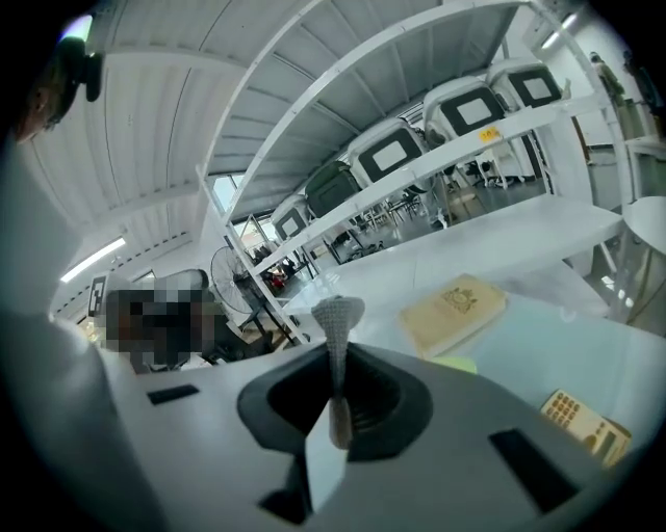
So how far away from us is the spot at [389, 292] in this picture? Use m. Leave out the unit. 0.609
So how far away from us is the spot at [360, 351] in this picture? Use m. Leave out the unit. 0.087
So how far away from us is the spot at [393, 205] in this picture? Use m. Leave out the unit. 4.059
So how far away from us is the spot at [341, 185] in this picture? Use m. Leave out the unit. 0.706
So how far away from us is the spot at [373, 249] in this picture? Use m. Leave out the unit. 2.731
